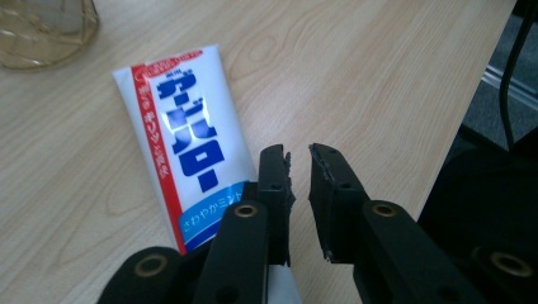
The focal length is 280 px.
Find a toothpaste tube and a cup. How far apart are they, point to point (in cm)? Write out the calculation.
Toothpaste tube: at (174, 91), depth ~ 13.6 cm
Cup: at (50, 28), depth ~ 14.3 cm
Difference across the image ~ 7.6 cm
Depth difference = 14.3 - 13.6 = 0.7 cm
Distance = sqrt(difference across the image**2 + depth difference**2) = sqrt(7.6**2 + 0.7**2) = 7.6 cm
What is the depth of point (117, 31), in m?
0.175
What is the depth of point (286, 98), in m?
0.168
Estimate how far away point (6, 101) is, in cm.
14.9
